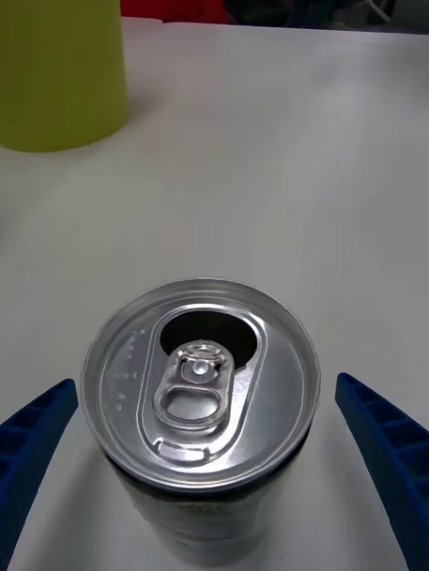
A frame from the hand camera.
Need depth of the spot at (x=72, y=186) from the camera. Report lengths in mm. The camera is 327mm from the spot at (x=72, y=186).
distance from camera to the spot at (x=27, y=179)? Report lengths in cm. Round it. It's 34cm away.
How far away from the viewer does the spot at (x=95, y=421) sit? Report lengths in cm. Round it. I'd say 8cm.
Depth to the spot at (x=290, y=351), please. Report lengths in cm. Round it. Depth: 9cm.
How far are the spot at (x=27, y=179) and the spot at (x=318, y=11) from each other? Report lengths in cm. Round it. 308cm or so.
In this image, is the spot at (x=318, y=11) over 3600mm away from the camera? Nope
